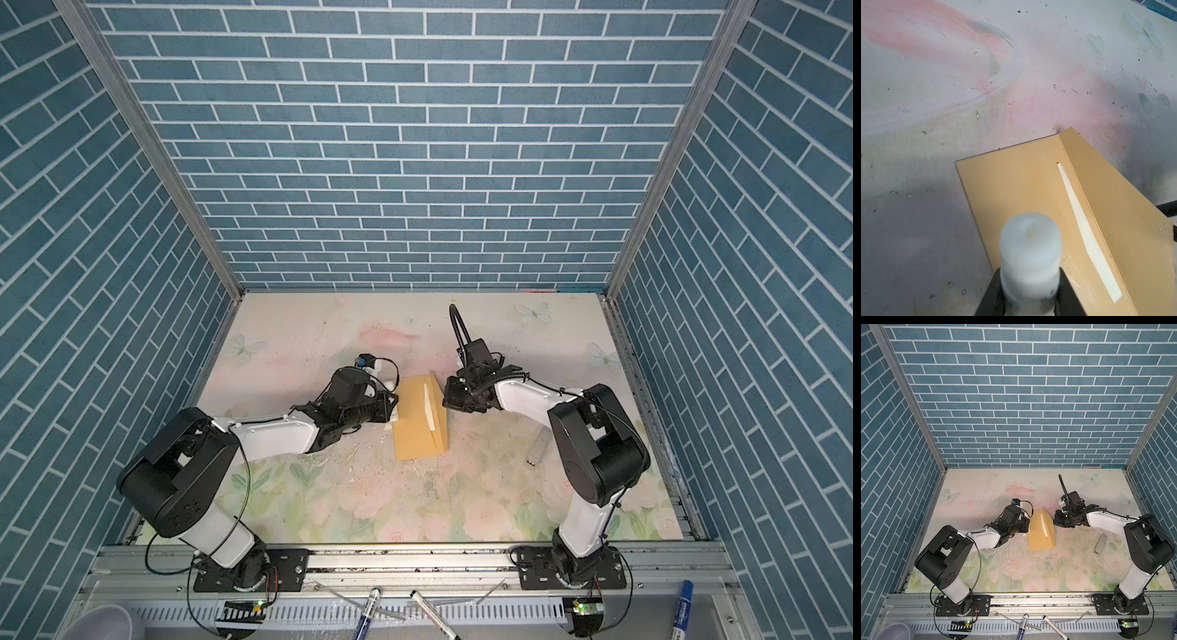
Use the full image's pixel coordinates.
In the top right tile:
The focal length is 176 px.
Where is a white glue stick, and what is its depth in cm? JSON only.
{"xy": [1030, 246], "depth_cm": 6.2}
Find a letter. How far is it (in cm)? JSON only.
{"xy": [1085, 230], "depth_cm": 17.4}
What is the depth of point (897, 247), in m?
0.116
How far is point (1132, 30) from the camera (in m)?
0.361
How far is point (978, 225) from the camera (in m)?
0.137
